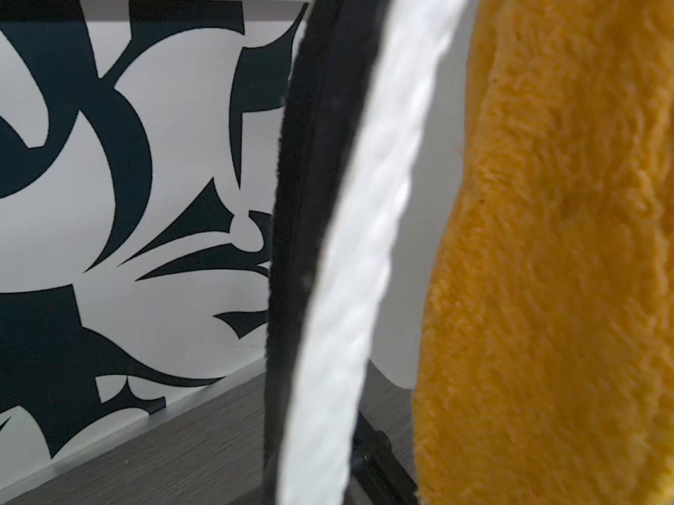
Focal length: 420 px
(1) How far is the surface at (x=180, y=288) from me, looking through this camera, in millimeters? No need to be exact. Leave out the unit.
Solution: 423
(2) Along the viewing direction, how far away is the surface at (x=270, y=61), in millimeters? No need to be exact. Leave out the unit.
Solution: 372
(3) Along the viewing direction, how far away is the surface at (x=156, y=140), in millimeters? No need to be exact. Leave out the unit.
Solution: 335
